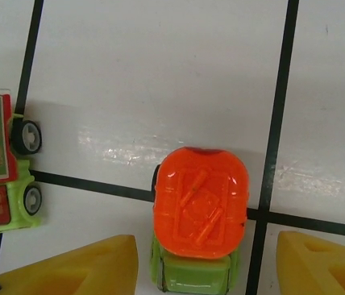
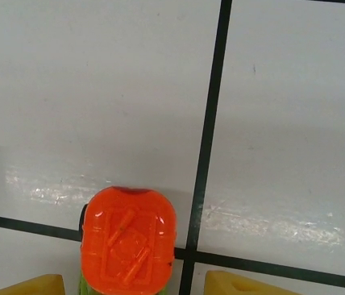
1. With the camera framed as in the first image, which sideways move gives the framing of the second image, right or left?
right
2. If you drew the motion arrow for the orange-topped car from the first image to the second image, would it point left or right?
left
